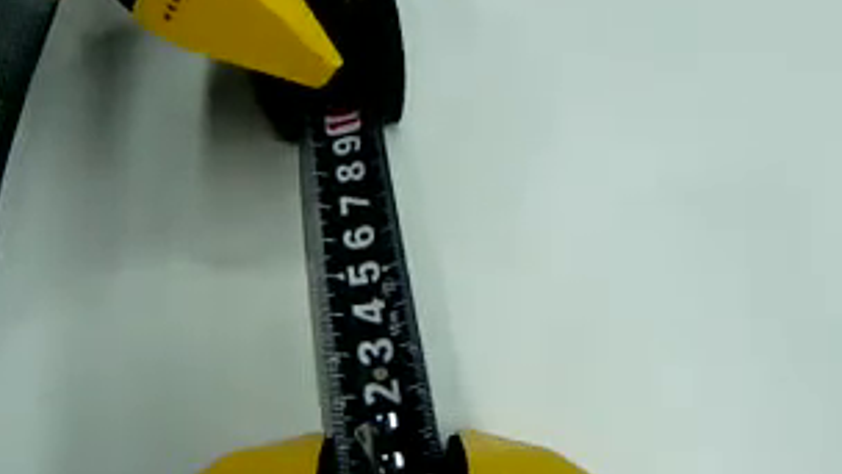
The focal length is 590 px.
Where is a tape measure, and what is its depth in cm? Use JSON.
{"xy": [378, 406], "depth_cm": 11.9}
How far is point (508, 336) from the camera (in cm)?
13.9
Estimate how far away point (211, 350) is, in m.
0.146
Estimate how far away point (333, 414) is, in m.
0.118
